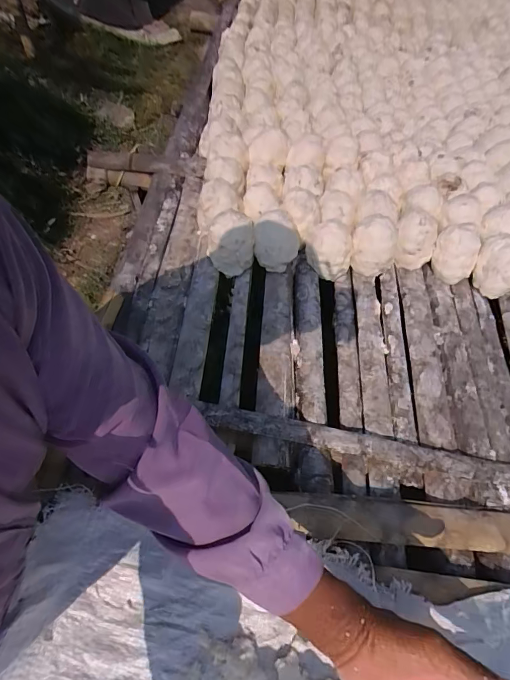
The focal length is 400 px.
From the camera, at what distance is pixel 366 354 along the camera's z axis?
2.225 ft

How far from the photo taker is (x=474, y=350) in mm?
697

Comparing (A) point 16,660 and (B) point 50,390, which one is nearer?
(B) point 50,390

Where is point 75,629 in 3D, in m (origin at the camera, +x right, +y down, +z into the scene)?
(-0.197, 0.319, 0.442)

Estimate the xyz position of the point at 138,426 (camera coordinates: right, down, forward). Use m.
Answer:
(-0.088, 0.066, 0.305)

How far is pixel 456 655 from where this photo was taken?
306 millimetres

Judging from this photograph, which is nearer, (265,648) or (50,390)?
(50,390)

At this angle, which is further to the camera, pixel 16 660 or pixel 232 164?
pixel 232 164

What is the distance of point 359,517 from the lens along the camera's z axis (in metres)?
0.51

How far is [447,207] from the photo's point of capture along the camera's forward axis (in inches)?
30.71

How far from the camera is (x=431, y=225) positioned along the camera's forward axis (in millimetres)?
722

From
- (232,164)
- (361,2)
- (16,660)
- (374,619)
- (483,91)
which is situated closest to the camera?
(374,619)

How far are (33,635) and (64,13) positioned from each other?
274.2cm

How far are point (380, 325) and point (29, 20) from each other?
2458 mm

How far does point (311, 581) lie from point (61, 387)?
0.26m

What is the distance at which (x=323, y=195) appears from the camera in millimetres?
783

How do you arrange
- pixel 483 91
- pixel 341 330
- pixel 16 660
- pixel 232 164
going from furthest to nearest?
pixel 483 91 > pixel 232 164 > pixel 341 330 > pixel 16 660

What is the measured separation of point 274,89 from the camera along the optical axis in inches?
38.23

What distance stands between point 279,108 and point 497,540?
98.0cm

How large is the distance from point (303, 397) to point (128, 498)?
0.34 m

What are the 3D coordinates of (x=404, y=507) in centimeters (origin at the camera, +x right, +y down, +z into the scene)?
(19.8, 22.1, 53.1)

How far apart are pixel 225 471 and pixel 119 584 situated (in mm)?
244

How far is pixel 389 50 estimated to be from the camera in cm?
132.7
